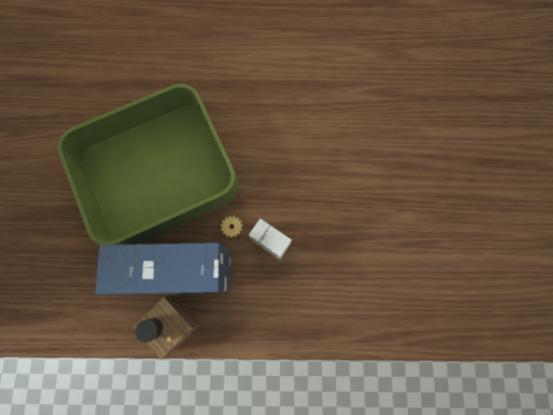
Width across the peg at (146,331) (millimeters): 35
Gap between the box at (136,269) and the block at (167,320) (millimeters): 8
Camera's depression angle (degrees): 78
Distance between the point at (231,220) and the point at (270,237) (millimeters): 122
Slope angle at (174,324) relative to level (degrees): 0
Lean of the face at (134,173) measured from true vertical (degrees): 90
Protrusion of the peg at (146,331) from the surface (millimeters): 31
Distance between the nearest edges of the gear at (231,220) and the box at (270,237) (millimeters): 27
